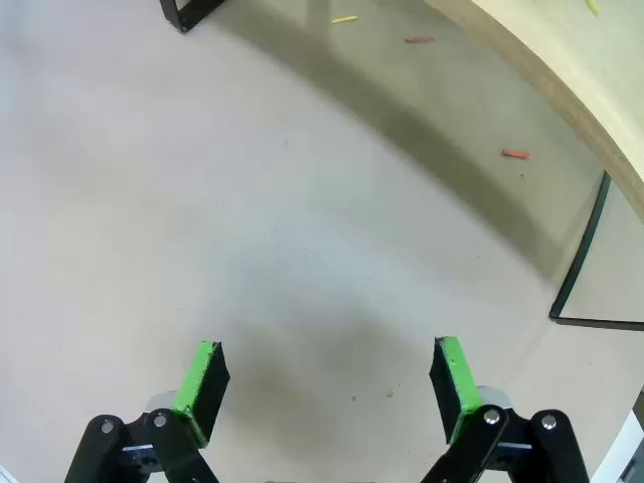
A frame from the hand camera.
Query: Next: the spot at pixel (66, 279) or the yellow fleck at (344, 19), which is closer to the camera?
Result: the spot at pixel (66, 279)
Query: Give me the range from the camera to the spot at pixel (401, 463). I need it in meters.
Result: around 0.243 metres
Query: How far off is the spot at pixel (226, 398) from whoever took this picture? I need it in meters.
Result: around 0.232 metres
Query: Estimate depth: the spot at pixel (523, 177). I need it in meters.
Result: around 0.274 metres
Query: depth from camera for the spot at pixel (286, 318)
I need it in meters.
Result: around 0.241 metres
Query: What is the depth value of the spot at pixel (325, 41)? I need it in meters.
Result: around 0.261 metres
Query: How far is the spot at pixel (401, 463) located from the spot at pixel (325, 41)? I need it in meters.
Result: around 0.339 metres
Query: What's the z-distance of the spot at pixel (354, 133) from the camera? I need it in meters.
Result: around 0.257 metres
